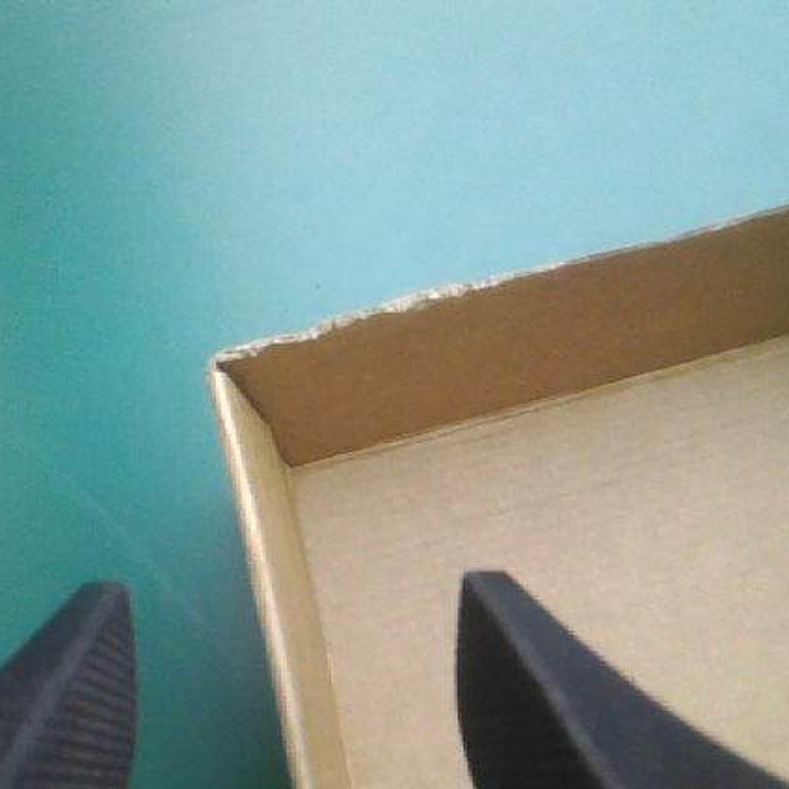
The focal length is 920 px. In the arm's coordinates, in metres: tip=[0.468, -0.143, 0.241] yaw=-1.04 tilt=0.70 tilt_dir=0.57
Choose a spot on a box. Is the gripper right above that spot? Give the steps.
Box: pixel (637, 428)
Spot straight below the gripper: (314, 684)
Gap right in the picture ≈ 0.103 m
Gap up in the picture ≈ 0.072 m
Picture right, in the arm's axes = (cos(yaw), sin(yaw)) = (cos(-1.04), sin(-1.04)) = (0.506, -0.862)
Picture up, in the arm's axes = (-sin(yaw), cos(yaw)) = (0.862, 0.506)
Move = gap right · picture right + gap up · picture up = 0.103 · (0.506, -0.862) + 0.072 · (0.862, 0.506) = (0.114, -0.052) m
New position = tip + move = (0.468, -0.143) + (0.114, -0.052) = (0.582, -0.195) m
Length of the move = √(0.114² + (-0.052)²) = 0.125 m
Lined up (within 0.02 m)? 0.125 ≥ 0.02, so no
